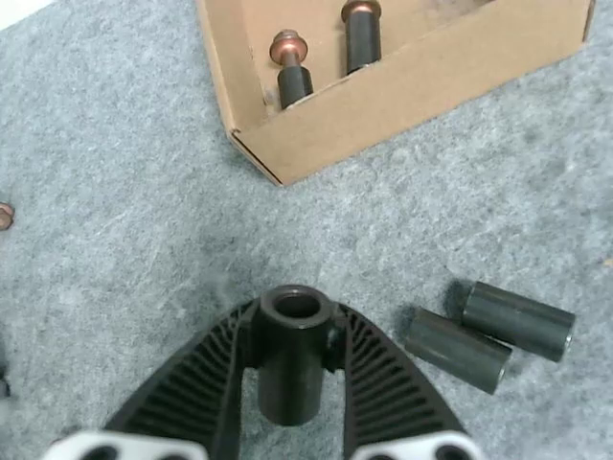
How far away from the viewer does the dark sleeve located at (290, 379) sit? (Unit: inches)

4.6 inches

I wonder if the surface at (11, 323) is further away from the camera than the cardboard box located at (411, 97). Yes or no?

Yes

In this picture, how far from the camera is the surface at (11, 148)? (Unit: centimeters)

32.3 centimeters

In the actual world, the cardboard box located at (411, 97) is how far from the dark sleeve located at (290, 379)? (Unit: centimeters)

12.8 centimeters

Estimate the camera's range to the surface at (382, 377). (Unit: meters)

0.095 meters

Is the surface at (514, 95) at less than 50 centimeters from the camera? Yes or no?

Yes

